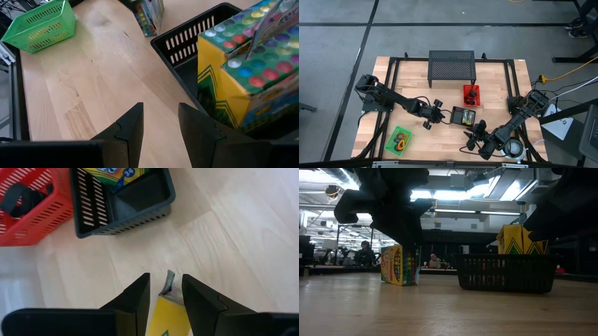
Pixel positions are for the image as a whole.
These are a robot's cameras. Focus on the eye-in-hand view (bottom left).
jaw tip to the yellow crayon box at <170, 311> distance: 80 mm
